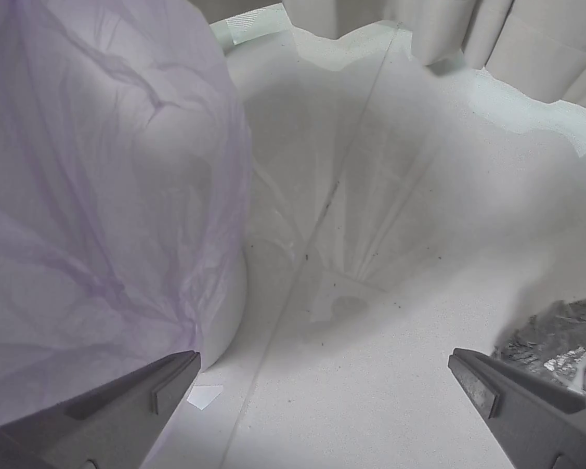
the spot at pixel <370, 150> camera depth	11 in
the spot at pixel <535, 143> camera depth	9 in
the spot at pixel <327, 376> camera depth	9 in
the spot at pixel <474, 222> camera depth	9 in
